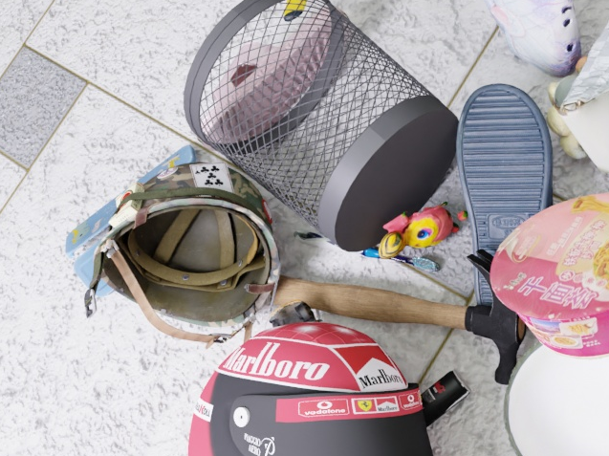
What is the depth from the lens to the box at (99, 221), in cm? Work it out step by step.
Opposite edges: (193, 147), (97, 296)
Actual span across the view ≈ 22.4 cm
Apparent span = √((193 - 97)² + (296 - 147)²) = 177 px
Focal length ≈ 880 px
Distance = focal length × actual span / apparent span = 880 × 22.4 / 177 = 111.4 cm
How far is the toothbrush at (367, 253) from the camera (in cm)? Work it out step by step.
Opposite edges: (295, 233), (440, 268)
Actual span across the view ≈ 17.3 cm
Apparent span = √((440 - 295)² + (268 - 233)²) = 149 px
Distance = focal length × actual span / apparent span = 880 × 17.3 / 149 = 102.2 cm
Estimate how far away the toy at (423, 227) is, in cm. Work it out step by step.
Opposite edges: (378, 251), (458, 226)
Actual span across the view ≈ 9.3 cm
Apparent span = √((458 - 378)² + (251 - 226)²) = 84 px
Distance = focal length × actual span / apparent span = 880 × 9.3 / 84 = 97.4 cm
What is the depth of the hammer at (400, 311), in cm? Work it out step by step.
Opposite edges: (280, 277), (516, 360)
Actual span across the view ≈ 27.3 cm
Apparent span = √((516 - 280)² + (360 - 277)²) = 250 px
Distance = focal length × actual span / apparent span = 880 × 27.3 / 250 = 96.1 cm
